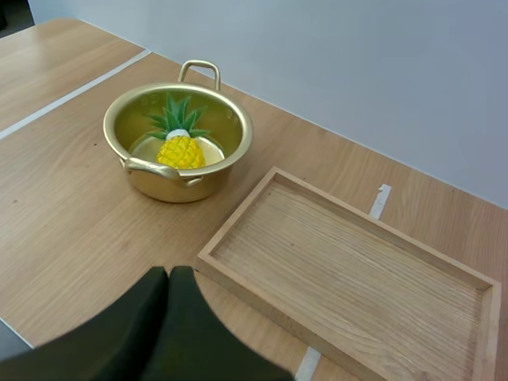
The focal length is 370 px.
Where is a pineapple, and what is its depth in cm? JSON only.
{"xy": [181, 152], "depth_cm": 39.1}
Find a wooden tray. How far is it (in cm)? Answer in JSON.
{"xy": [399, 313], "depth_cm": 34.4}
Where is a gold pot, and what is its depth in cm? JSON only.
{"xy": [127, 124], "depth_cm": 44.1}
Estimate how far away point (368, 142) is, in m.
0.520
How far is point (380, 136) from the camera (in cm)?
50.4
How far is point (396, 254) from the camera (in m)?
0.389
